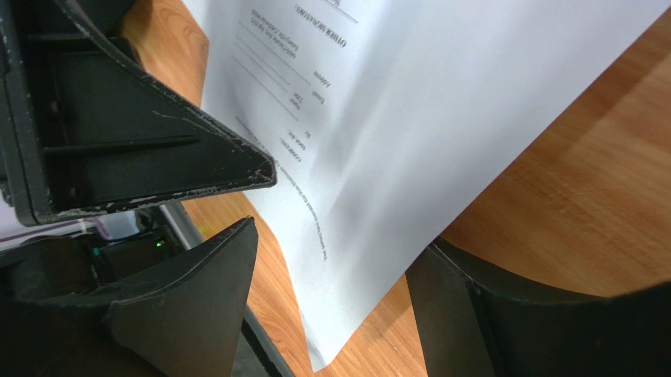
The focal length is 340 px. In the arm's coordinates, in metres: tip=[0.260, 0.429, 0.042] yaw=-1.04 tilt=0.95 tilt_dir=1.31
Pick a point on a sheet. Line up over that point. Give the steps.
Sheet: pixel (394, 95)
Where the gripper would land: (367, 211)
Offset right in the picture ≈ 0.015 m
Offset up in the picture ≈ 0.056 m
Picture right, in the arm's axes = (cos(yaw), sin(yaw)) = (cos(-1.04), sin(-1.04)) = (0.506, -0.862)
Picture up, in the arm's axes = (-sin(yaw), cos(yaw)) = (0.862, 0.506)
Move = offset right · picture right + offset up · picture up = 0.015 · (0.506, -0.862) + 0.056 · (0.862, 0.506) = (0.056, 0.015) m
Target = tip + move = (0.260, 0.429) + (0.056, 0.015) = (0.316, 0.444) m
Length of the move = √(0.056² + 0.015²) = 0.058 m
Lined up already (within 0.02 m)? 0.058 ≥ 0.02, so no
